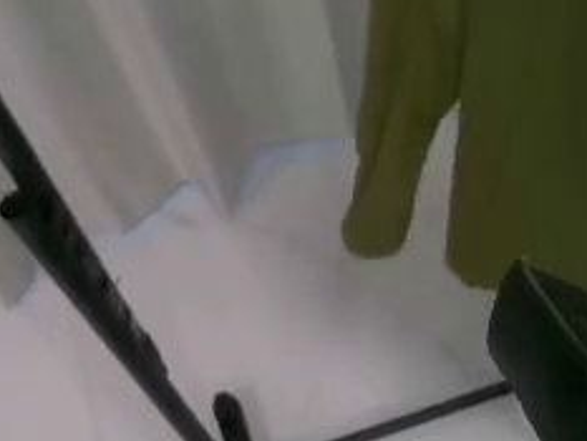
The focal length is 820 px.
distance from camera to the spot at 348,331 (metres) ... 1.24
measured distance the spot at 348,331 to the spot at 245,81 (metres) ... 0.42
depth reading for the spot at 245,81 (metres) ... 1.32
range the spot at 132,255 to the spot at 263,283 (metres) ... 0.24
the spot at 238,278 distance from viewpoint (metres) ... 1.32
the spot at 238,278 to the spot at 432,384 dist (metres) ... 0.34
the spot at 132,255 vs the spot at 432,384 nearer ... spot at 432,384
